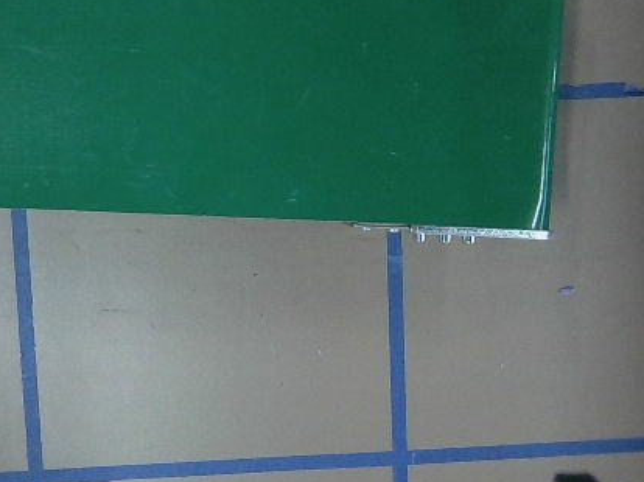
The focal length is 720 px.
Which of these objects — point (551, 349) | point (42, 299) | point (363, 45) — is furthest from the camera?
point (551, 349)

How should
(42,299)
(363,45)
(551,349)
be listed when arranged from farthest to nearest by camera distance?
(551,349) > (42,299) > (363,45)

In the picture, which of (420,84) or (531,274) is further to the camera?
(531,274)

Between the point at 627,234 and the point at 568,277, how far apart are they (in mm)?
48

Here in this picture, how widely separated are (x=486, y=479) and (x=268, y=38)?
1.068 feet

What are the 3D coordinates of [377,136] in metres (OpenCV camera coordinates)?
(0.030, -0.058, 0.399)

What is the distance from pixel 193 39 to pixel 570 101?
24.9 centimetres

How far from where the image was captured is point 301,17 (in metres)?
0.390

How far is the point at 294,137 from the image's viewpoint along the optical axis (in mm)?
395

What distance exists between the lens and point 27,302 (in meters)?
0.462

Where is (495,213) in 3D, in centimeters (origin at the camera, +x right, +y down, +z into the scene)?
(9.7, -1.5, 40.9)

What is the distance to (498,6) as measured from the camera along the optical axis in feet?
1.304

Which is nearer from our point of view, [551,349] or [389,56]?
[389,56]

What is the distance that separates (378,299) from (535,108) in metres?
0.158

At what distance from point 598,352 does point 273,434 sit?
225 mm

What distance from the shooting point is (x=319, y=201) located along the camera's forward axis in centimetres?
39.9

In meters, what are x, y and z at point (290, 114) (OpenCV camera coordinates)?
(-0.018, -0.070, 0.394)

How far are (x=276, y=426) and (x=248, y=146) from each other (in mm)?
198

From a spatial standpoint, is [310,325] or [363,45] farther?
[310,325]

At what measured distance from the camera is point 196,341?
474 mm

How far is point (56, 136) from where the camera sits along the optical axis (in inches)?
15.18

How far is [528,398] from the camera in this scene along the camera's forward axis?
0.495m

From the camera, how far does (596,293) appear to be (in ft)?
1.611
